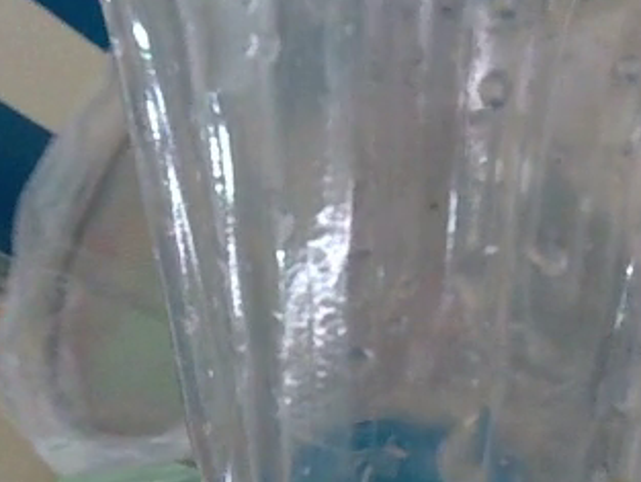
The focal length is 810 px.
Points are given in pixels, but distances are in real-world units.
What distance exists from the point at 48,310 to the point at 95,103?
11.6 cm

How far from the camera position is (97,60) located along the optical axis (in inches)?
25.46

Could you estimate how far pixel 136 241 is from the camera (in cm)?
45.5

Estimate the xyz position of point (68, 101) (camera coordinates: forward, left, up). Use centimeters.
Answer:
(69.3, 20.1, 11.0)

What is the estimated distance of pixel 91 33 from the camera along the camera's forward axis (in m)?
0.622

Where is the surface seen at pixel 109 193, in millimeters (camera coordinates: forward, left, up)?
(451, 112, 24)

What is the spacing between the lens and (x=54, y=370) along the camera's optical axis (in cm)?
38.8

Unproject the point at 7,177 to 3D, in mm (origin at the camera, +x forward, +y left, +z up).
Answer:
(804, 293, 57)

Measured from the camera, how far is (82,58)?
25.48 inches

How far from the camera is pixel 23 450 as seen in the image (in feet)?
3.017

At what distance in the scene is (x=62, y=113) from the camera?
708 mm

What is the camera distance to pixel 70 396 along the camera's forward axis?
1.230 ft

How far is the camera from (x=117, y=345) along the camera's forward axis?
0.422 metres
